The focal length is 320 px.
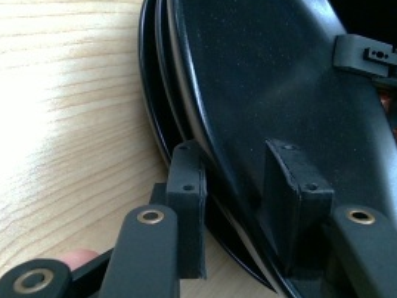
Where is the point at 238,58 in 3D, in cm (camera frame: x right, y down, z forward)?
(2.1, -4.8, 16.8)

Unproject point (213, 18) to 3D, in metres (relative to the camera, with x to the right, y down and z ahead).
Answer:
(0.007, -0.065, 0.159)

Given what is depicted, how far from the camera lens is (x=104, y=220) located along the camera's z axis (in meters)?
0.126

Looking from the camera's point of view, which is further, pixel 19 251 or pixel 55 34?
pixel 55 34

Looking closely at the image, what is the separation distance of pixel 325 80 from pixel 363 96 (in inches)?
1.40

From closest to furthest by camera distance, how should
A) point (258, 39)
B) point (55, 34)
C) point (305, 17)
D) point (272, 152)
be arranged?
point (272, 152), point (55, 34), point (258, 39), point (305, 17)

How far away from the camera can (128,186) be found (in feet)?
0.455

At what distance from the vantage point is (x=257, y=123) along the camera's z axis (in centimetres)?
16.6

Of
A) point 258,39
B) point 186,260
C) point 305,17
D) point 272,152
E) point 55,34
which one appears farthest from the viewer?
point 305,17

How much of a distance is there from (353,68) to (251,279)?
15.8 cm

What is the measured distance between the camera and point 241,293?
0.516 feet

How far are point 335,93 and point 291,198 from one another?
169 millimetres

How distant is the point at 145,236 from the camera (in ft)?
0.208

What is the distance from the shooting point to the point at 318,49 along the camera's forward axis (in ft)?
0.719

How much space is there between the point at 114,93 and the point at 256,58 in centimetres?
8.2

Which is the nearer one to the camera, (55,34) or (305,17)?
(55,34)

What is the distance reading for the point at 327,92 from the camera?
21.7 centimetres

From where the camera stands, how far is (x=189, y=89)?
9.1 centimetres

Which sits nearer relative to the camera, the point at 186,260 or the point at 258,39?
the point at 186,260

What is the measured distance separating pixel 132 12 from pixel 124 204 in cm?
10.7

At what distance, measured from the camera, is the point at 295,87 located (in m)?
0.200

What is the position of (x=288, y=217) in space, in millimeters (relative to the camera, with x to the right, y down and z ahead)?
(23, 17, 80)

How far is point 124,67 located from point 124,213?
0.073 m
